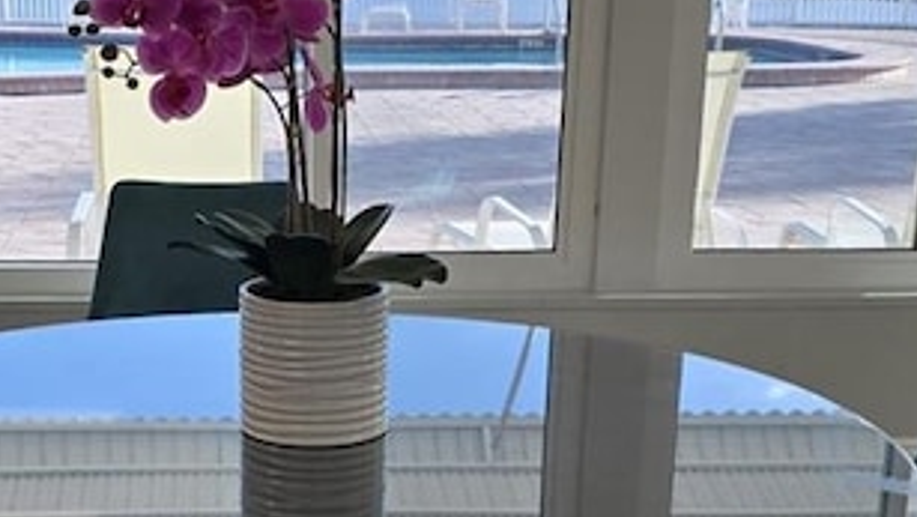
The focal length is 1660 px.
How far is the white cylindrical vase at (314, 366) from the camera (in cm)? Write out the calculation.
Edge pixels: (313, 301), (313, 447)
Physical size ≈ 17.2 cm
Apparent size = 447 - 301 = 146 px
Depth = focal length · physical size / apparent size = 1660 · 17.2 / 146 = 195.6 cm
